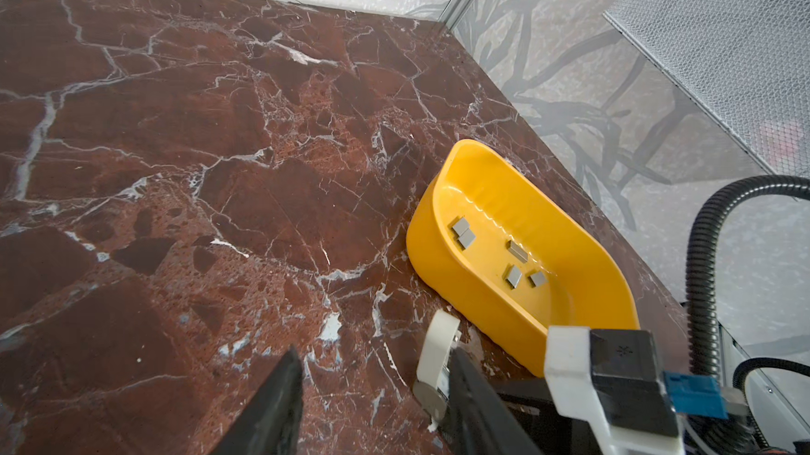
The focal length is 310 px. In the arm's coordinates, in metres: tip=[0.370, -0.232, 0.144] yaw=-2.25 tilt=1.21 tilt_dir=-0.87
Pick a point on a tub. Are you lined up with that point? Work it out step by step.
Tub: pixel (486, 182)
Spot straight below the gripper: (271, 420)
Gap right in the image ≈ 0.194 m
Gap up in the image ≈ 0.216 m
Image right, in the arm's axes = (cos(yaw), sin(yaw)) = (cos(-2.25), sin(-2.25)) = (-0.628, -0.778)
Image up, in the arm's axes = (-sin(yaw), cos(yaw)) = (0.778, -0.628)
Move = gap right * image right + gap up * image up = 0.194 * (-0.628, -0.778) + 0.216 * (0.778, -0.628) = (0.046, -0.287) m
Goal = tip + move = (0.370, -0.232) + (0.046, -0.287) = (0.416, -0.519) m
Length of the move = sqrt(0.046^2 + (-0.287)^2) = 0.291 m
Lined up (within 0.02 m)? 0.291 >= 0.02, so no
